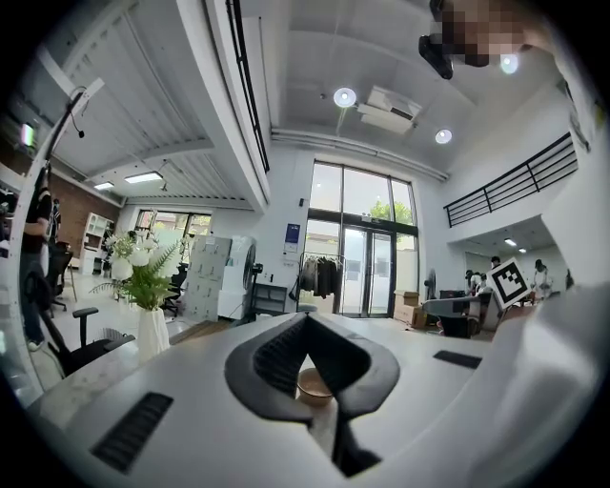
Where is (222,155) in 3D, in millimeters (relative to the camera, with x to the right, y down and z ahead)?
(-1074, -1153, 1561)

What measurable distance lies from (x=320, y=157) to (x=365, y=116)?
1769 millimetres

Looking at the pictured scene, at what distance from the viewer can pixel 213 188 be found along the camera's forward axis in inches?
112.50

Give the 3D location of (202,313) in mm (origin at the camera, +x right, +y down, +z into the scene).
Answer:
(-2102, 1418, 2434)

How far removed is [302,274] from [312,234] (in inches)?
41.97

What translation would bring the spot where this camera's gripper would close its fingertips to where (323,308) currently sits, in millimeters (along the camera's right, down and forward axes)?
(453, 1550, 3296)

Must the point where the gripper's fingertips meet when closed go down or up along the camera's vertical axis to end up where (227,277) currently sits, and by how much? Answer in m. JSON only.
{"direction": "down", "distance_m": 0.612}

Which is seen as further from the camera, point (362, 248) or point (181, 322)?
point (362, 248)

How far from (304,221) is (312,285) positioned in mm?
1514

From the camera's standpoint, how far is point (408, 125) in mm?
2840

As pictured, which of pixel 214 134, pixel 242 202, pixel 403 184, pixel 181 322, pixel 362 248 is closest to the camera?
pixel 214 134

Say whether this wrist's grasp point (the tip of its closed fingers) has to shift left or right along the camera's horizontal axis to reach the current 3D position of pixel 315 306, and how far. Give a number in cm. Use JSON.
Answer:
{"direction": "right", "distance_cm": 23.7}

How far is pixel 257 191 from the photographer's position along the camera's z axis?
8.768 feet

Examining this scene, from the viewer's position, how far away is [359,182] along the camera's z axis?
164.87 inches

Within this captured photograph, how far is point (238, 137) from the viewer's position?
4.893 feet

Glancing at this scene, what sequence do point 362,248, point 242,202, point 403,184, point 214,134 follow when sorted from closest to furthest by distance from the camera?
point 214,134 < point 242,202 < point 362,248 < point 403,184

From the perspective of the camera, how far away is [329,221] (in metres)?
3.77

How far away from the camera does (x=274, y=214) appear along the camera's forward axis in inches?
134.77

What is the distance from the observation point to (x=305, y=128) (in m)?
3.93

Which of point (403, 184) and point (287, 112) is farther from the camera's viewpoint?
point (403, 184)

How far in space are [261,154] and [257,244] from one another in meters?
2.12

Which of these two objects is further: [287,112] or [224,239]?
[287,112]

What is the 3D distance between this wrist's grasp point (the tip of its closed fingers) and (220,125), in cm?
183.8

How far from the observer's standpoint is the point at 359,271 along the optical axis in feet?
11.93

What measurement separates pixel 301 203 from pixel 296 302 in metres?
2.37

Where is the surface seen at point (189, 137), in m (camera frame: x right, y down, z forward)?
(-1.650, -1.520, 1.442)

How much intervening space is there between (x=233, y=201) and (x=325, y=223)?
2.45 m
